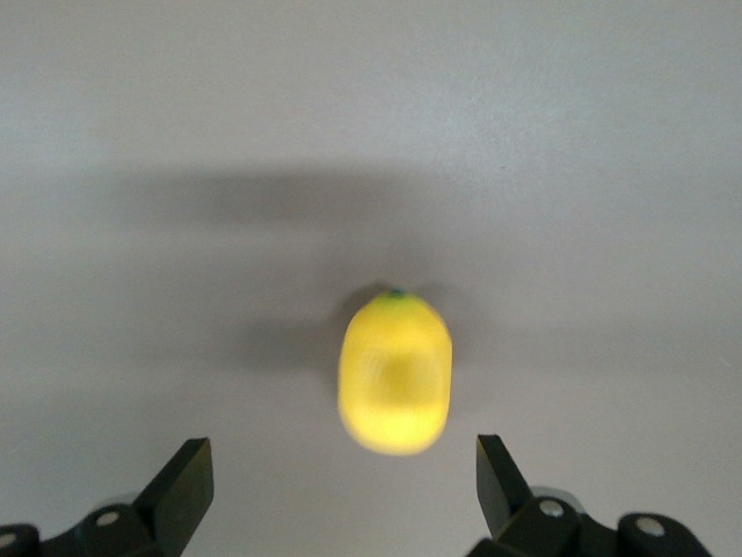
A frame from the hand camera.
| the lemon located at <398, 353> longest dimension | 8 cm. |
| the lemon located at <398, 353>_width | 6 cm. |
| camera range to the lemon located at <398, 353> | 22 cm. |
